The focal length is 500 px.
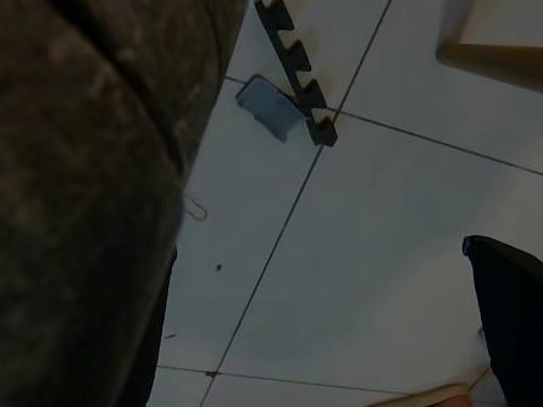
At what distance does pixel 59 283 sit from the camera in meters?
0.080

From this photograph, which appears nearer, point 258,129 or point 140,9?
point 140,9

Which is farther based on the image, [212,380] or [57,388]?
[212,380]

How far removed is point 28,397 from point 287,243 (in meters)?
0.665

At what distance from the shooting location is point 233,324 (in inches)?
31.79

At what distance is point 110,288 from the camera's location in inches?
3.55

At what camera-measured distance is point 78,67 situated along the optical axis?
0.268 ft

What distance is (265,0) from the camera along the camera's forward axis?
20.48 inches

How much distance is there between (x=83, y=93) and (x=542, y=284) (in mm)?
89

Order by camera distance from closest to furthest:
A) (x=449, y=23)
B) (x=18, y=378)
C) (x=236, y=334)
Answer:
(x=18, y=378) < (x=449, y=23) < (x=236, y=334)

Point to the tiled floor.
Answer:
[378, 215]

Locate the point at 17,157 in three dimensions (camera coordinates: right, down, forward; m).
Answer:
(-0.038, -0.007, 0.075)

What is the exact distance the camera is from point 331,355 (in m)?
0.844

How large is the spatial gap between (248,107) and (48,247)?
1.770 feet

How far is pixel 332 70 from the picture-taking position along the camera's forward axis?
0.571m

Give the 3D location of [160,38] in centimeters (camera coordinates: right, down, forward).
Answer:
(-2.2, -3.3, 9.8)

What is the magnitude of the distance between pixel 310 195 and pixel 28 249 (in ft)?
2.016

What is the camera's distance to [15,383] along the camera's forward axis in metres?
0.077
